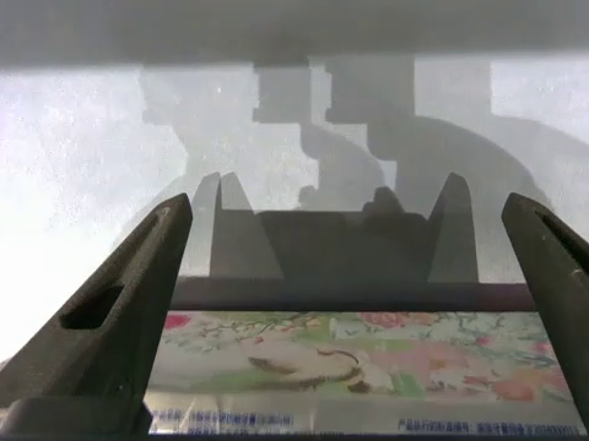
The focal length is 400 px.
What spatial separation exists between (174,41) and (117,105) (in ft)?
0.121

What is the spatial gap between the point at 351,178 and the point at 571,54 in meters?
0.100

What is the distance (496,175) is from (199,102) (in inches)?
4.85

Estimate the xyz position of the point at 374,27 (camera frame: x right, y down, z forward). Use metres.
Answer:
(0.033, -0.079, 0.162)

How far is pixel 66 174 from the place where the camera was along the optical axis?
174mm

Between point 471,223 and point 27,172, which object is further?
point 27,172

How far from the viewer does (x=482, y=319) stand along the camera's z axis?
0.142m

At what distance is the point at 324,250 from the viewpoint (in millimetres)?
158

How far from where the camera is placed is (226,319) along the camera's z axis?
15.0cm

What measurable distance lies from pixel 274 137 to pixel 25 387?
0.119m

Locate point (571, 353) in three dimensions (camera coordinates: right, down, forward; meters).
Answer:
(0.063, 0.030, 0.086)

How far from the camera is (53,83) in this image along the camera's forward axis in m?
0.179

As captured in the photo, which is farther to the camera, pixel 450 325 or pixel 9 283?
pixel 9 283

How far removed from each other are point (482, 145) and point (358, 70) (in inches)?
2.27

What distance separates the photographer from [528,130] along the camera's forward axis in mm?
150

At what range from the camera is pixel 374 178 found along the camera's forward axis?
156 millimetres

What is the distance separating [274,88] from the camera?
0.165 metres

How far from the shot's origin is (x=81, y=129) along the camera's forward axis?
0.574 ft

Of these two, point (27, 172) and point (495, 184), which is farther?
point (27, 172)

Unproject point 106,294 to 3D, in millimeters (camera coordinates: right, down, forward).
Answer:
(-41, 16, 89)

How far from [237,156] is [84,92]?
74 millimetres
